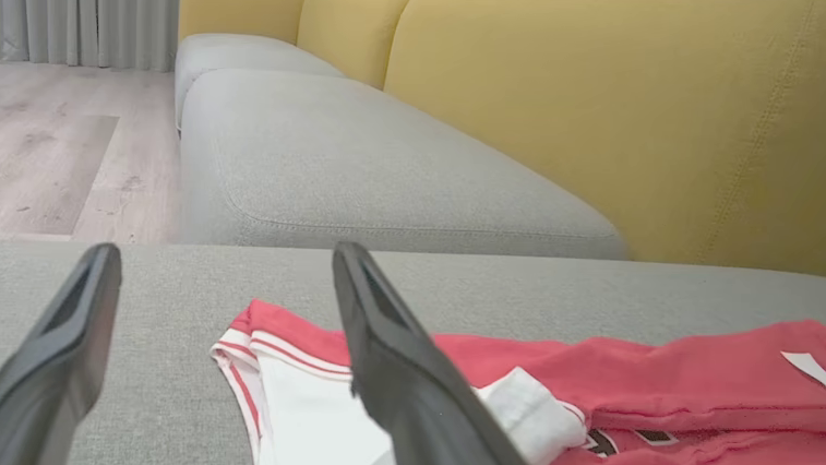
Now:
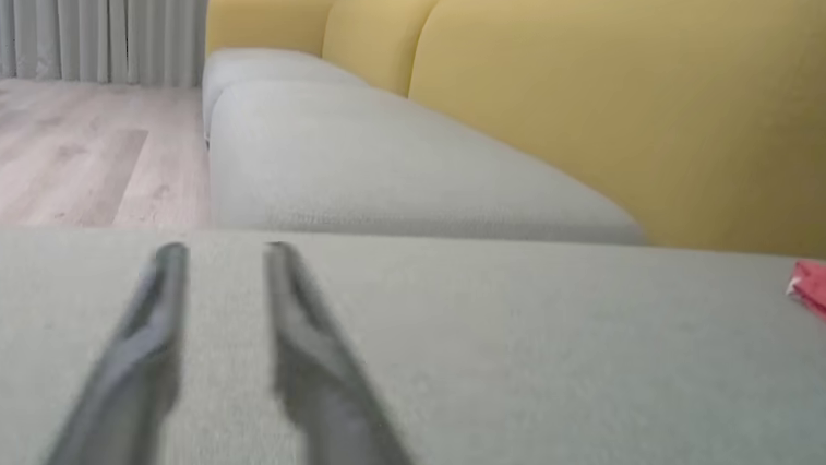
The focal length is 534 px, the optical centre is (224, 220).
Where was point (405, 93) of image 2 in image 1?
[380, 85]
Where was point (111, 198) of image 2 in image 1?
[79, 190]
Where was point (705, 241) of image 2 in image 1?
[685, 250]
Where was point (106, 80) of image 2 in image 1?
[76, 63]
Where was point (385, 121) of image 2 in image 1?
[362, 117]
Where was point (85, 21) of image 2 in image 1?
[54, 1]
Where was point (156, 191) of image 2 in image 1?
[126, 183]
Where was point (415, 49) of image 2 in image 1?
[392, 40]
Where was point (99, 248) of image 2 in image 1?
[52, 271]
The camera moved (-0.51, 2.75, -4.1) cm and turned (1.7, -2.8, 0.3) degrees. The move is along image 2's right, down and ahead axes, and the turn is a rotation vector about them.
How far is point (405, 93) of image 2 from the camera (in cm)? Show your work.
Same point in image 1: (380, 85)
Lens distortion: small
Without the rotation = (380, 85) rotated by (-1.7, 2.8, -0.3) degrees = (407, 99)
Shift in y = 99 − 93 = 6 px, too small to triangulate
Depth ≈ 170.4 cm
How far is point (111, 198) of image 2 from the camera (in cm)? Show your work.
Same point in image 1: (79, 190)
Lens distortion: small
Without the rotation = (79, 190) rotated by (-1.7, 2.8, -0.3) degrees = (107, 207)
Shift in y = 207 − 198 = 9 px, too small to triangulate
Depth ≈ 158.5 cm
